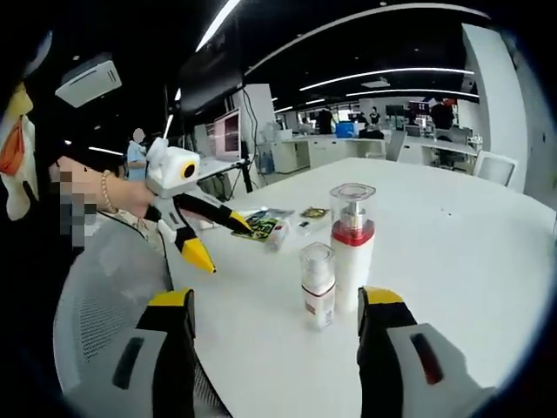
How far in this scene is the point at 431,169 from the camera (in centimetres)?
67.9

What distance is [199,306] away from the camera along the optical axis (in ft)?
0.85

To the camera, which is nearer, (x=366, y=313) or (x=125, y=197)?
(x=366, y=313)

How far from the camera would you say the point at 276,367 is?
15.5 cm

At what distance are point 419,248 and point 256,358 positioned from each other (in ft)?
1.10

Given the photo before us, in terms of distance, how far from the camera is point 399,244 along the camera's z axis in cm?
30.2

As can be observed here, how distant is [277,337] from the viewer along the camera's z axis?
0.641ft

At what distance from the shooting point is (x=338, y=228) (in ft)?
0.56

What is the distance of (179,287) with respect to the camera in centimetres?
30.5

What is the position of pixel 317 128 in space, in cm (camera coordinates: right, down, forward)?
(114.8, -224.8, 467.8)

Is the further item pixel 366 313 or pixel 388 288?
pixel 388 288

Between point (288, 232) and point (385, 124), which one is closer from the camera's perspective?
point (288, 232)

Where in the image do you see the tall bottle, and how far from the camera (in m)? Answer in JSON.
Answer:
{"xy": [352, 247], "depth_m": 0.160}

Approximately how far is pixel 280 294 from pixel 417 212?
40.5 cm

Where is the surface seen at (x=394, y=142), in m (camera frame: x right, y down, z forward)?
(1.387, -0.782, 1.719)

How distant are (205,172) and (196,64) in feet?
2.00

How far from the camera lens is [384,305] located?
0.237 feet

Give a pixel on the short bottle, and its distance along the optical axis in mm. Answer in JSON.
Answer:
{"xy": [318, 284], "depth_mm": 158}

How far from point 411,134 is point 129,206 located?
172.05 inches
